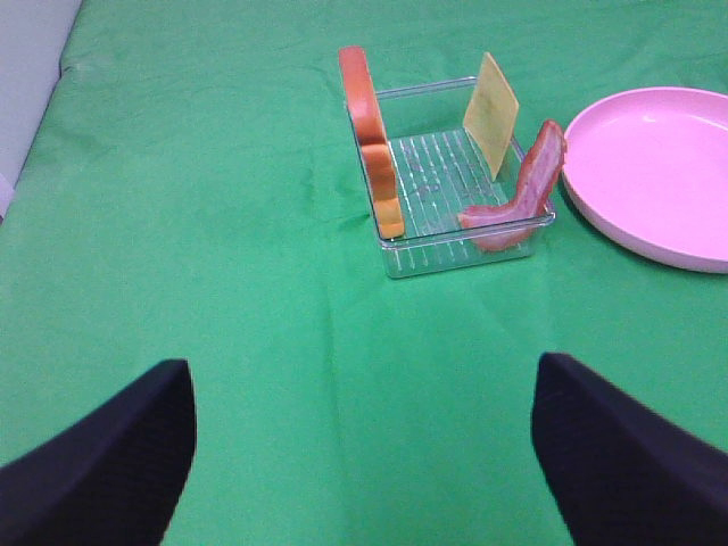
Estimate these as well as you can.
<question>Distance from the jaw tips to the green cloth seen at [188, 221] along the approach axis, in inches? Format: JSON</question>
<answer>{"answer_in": 15.1}</answer>
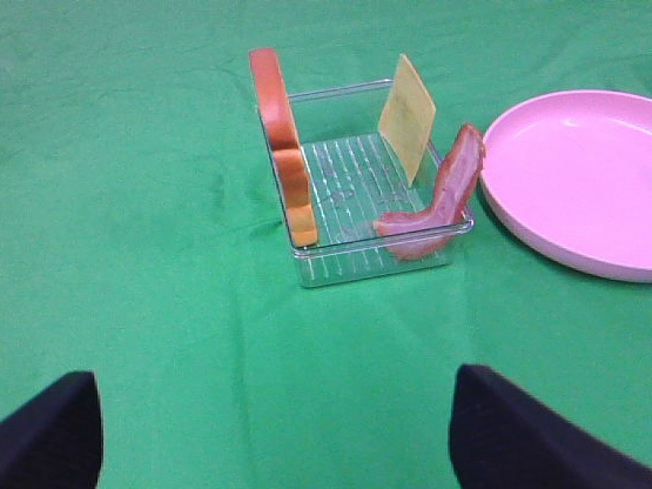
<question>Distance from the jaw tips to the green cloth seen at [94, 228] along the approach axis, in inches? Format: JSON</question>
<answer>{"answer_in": 15.1}</answer>
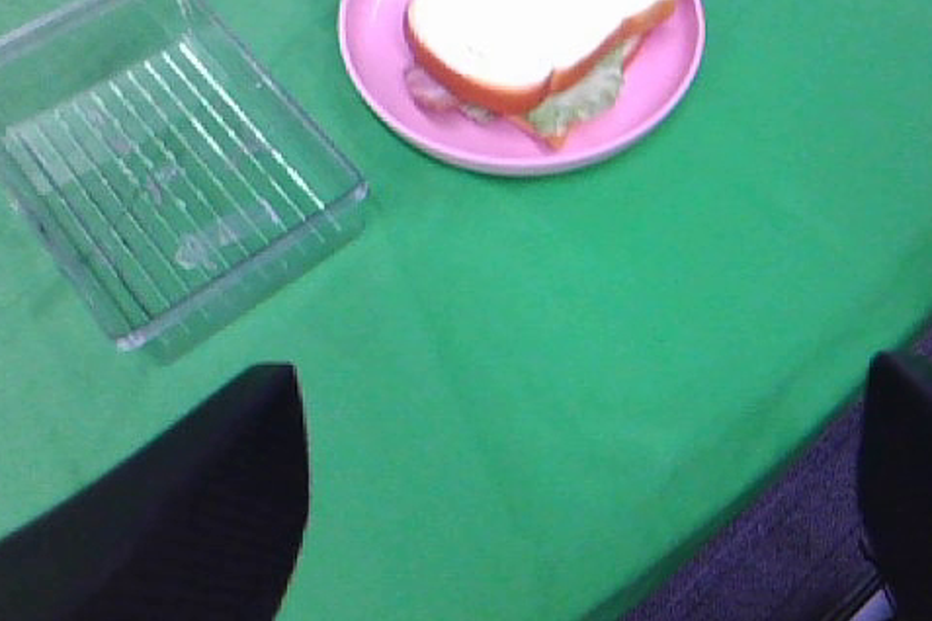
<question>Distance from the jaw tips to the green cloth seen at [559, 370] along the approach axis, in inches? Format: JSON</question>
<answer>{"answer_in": 12.4}</answer>
